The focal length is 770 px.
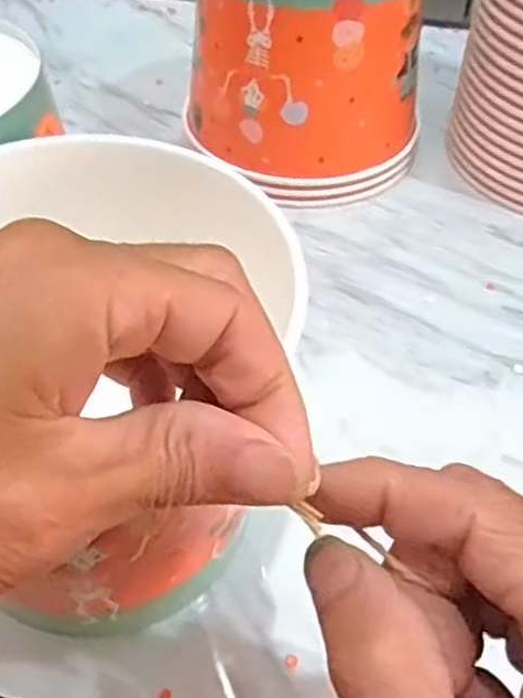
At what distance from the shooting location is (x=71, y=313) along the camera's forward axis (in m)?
0.145

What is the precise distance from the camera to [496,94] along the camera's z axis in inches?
19.14

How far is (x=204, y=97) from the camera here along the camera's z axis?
18.92 inches

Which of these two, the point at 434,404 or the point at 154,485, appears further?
the point at 434,404

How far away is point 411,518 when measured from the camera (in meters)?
0.174

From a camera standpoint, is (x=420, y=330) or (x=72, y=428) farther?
(x=420, y=330)

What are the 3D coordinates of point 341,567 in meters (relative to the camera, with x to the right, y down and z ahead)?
(0.019, 0.050, 0.181)

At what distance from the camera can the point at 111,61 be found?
616 millimetres

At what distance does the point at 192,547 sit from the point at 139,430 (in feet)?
0.398

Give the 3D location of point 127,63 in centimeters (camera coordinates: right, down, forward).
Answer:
(-11.0, -23.3, 61.4)

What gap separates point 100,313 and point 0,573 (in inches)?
2.02

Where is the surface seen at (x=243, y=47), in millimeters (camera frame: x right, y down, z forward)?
(-10, -174, 437)

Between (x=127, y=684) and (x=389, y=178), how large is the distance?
353 mm

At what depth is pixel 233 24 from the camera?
43.6cm

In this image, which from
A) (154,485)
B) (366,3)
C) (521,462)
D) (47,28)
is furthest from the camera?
(47,28)

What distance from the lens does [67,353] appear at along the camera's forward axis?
146 millimetres

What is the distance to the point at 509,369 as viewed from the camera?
1.337 ft

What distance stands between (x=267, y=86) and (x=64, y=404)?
0.337m

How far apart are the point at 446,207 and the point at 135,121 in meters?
0.233

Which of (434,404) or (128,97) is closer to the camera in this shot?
(434,404)

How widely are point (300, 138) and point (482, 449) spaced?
0.699 feet

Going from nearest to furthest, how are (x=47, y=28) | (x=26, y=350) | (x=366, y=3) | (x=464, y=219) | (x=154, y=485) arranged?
(x=26, y=350) → (x=154, y=485) → (x=366, y=3) → (x=464, y=219) → (x=47, y=28)

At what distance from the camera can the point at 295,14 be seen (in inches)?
16.37
